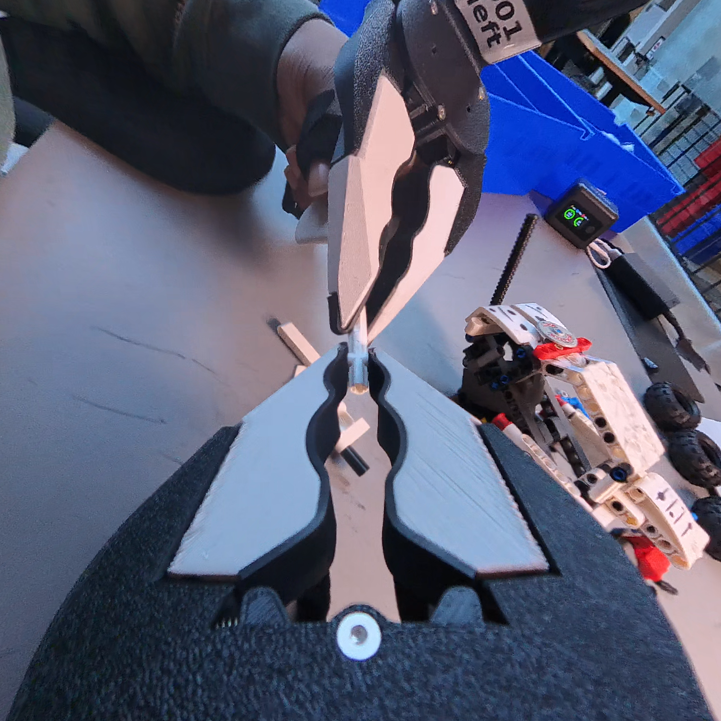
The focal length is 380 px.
What distance separates the spot at <696, 58> from the camera in cm? Round it. Just the number. -> 437
need distance the spot at <403, 324> to the spot at <654, 57>
Answer in cm. Round it. Just the number. -> 678
What's the depth of the spot at <403, 324> in this frame in cm? Round it. Just the number. -> 29
